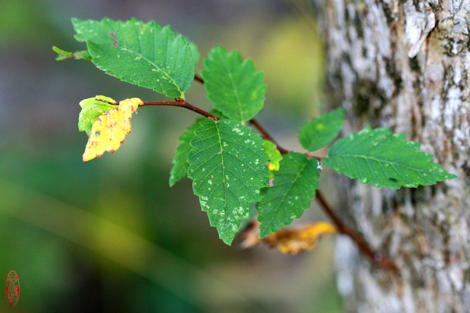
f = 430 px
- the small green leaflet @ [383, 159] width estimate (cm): 2.4
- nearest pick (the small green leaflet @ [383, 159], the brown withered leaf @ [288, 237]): small green leaflet
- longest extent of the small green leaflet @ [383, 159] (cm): 5.1
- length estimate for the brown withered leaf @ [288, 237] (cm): 5.0
